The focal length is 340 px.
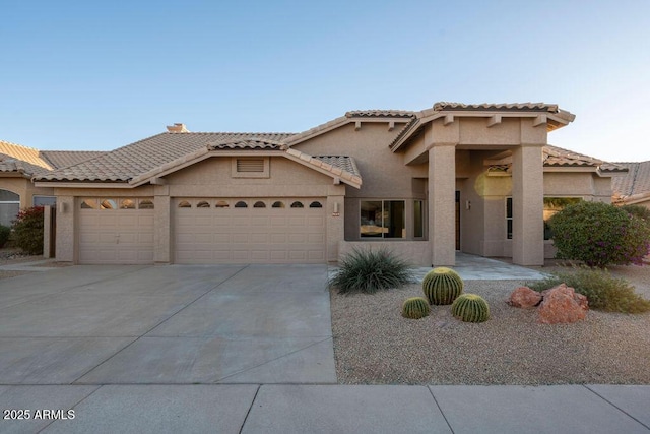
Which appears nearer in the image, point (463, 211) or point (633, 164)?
point (463, 211)

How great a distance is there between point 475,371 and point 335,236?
335 inches

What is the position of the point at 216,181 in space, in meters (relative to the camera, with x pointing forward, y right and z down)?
(12.77, -4.05, -1.33)

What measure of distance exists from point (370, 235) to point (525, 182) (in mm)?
6300

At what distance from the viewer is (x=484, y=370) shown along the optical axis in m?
4.15

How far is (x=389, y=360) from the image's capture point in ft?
14.5

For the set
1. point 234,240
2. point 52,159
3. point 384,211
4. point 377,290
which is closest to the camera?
point 377,290

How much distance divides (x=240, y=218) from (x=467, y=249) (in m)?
10.0

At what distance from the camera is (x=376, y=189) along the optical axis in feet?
49.9

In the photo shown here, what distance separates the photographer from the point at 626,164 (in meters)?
28.1

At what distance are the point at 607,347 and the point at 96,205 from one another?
15285 mm

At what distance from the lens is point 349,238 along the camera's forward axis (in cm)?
1495

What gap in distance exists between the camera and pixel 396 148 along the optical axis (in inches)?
581

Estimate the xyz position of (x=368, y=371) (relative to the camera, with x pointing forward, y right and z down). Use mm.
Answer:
(4172, 528, 1888)

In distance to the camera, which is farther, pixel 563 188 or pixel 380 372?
pixel 563 188

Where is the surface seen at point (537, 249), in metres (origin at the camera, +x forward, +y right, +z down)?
(11.38, 7.10, 1.08)

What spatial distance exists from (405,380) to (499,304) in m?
3.23

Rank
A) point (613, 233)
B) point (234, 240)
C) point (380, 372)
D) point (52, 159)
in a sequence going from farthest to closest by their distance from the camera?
point (52, 159), point (234, 240), point (613, 233), point (380, 372)

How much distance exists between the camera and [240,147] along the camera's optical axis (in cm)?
1231

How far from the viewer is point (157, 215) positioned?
41.4 feet

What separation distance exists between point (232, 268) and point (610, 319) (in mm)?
9937

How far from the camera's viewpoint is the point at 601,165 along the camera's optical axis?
1355cm

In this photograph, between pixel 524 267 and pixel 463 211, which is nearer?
pixel 524 267
